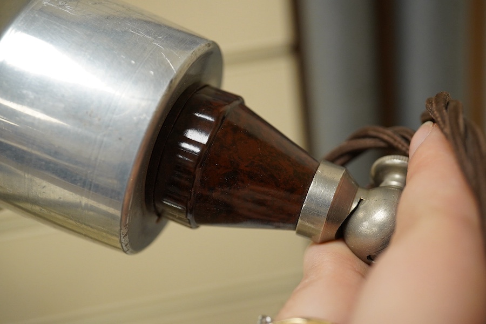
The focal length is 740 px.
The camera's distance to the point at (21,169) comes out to 20.0 cm.
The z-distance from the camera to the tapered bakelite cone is 20.9 cm.
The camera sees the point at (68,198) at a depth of 20.0 cm.
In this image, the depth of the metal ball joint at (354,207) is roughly 21.5 cm.
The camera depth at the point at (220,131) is 21.0 cm.
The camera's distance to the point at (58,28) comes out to 20.2 cm.
